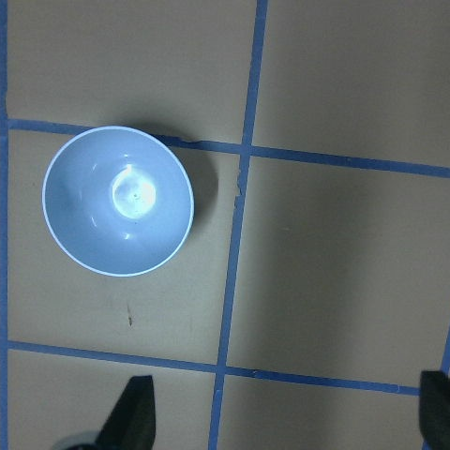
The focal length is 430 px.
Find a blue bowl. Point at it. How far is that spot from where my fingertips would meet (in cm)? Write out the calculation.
Where the fingertips would meet: pixel (283, 382), depth ≈ 16.0 cm
Blue bowl: pixel (117, 196), depth ≈ 43.1 cm
Ahead = object depth - fingertip depth = 43.1 - 16.0 = 27.1 cm
Right of the fingertips ≈ -14.4 cm
Down from the fingertips ≈ -8.8 cm
Distance = √(ahead² + right² + down²) = √(27.1² + (-14.4)² + (-8.8)²) = 31.9 cm
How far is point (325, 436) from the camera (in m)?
0.49
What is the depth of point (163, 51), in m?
0.41
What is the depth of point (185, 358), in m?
0.47
